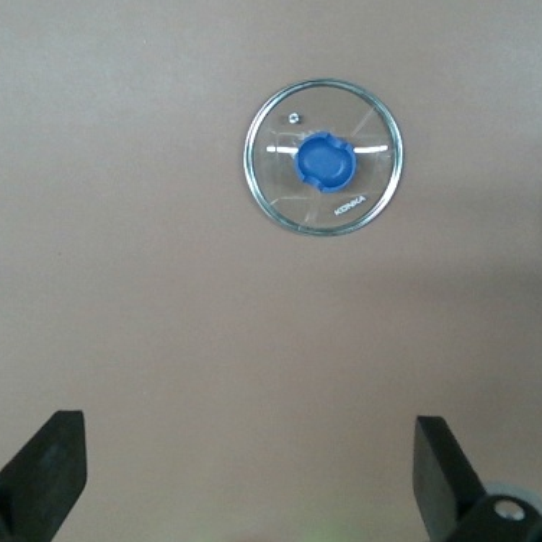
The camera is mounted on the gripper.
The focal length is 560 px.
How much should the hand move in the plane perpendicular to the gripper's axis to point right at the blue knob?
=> Right: 49 millimetres; up: 102 millimetres.
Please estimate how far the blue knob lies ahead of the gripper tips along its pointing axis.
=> Approx. 412 millimetres.
